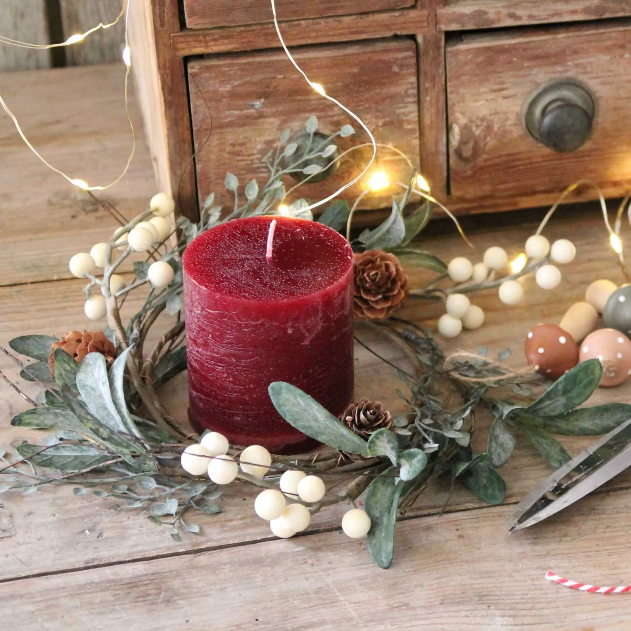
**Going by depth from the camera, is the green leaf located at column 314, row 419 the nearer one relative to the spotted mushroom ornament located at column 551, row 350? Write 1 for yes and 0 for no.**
1

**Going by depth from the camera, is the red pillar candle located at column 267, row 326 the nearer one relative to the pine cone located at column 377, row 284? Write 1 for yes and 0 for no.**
1

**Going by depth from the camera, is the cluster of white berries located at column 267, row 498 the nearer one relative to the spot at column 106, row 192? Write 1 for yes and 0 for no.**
1

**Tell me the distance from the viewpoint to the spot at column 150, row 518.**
51.3 cm.

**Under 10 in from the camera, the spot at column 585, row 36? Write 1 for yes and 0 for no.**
0

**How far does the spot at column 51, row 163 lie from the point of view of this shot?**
77.5 cm.

